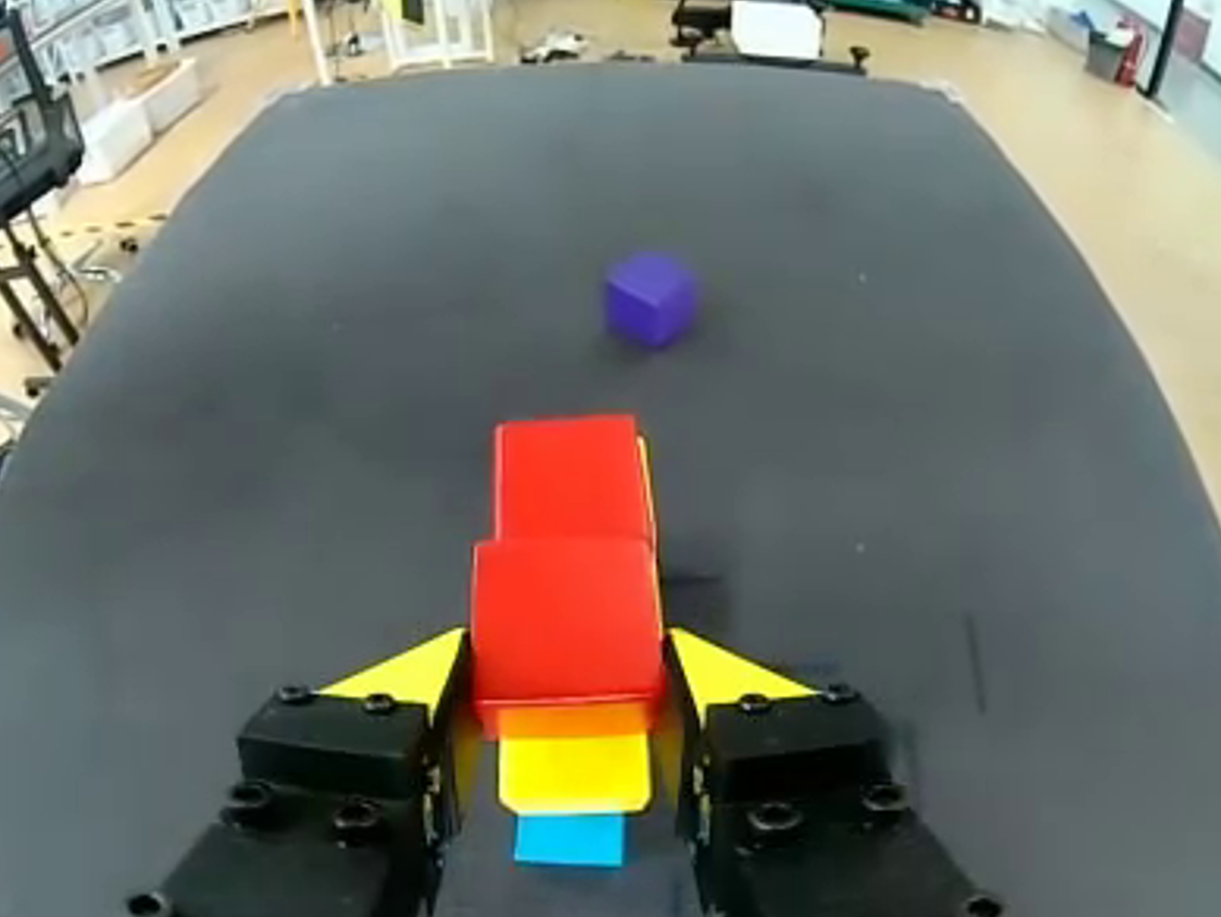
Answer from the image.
Does the purple cube at (651, 293) measure less than 100 mm from side to side?
[A] Yes
[B] No
[A]
what is distance of the purple cube at (651, 293) to the camera
[A] 301 mm
[B] 172 mm
[C] 923 mm
[D] 527 mm
[A]
